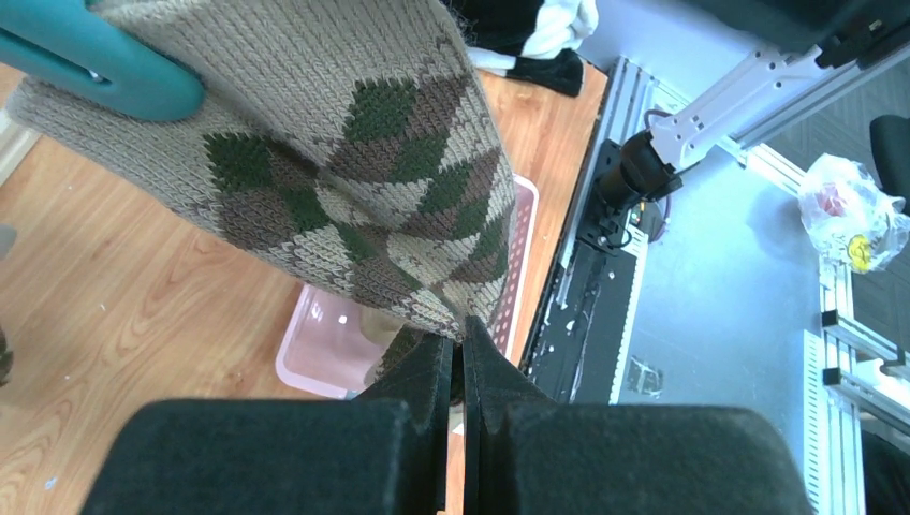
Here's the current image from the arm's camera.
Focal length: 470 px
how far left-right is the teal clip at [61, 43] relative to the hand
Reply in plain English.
5.8cm left, approximately.
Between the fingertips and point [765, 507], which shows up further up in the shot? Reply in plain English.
In the shot, the fingertips appear further up.
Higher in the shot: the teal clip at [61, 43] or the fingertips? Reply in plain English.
In the shot, the teal clip at [61, 43] appears higher than the fingertips.
